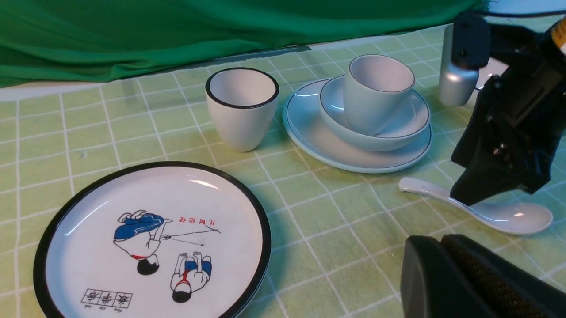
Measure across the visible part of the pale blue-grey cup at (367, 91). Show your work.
Physical size ≈ 6.3 cm
Edge pixels: (343, 82), (399, 104)
Size in the image = sqrt((399 - 343)^2 + (104 - 82)^2) = 60 px
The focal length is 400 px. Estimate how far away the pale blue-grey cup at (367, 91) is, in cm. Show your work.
Distance from the camera = focal length * physical size / size in the image = 400 * 6.3 / 60 = 42.0 cm
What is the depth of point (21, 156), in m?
0.423
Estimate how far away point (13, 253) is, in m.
0.341
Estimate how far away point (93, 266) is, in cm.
33.2
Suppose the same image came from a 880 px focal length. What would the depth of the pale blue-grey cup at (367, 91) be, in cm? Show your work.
Distance from the camera = focal length * physical size / size in the image = 880 * 6.3 / 60 = 92.4 cm
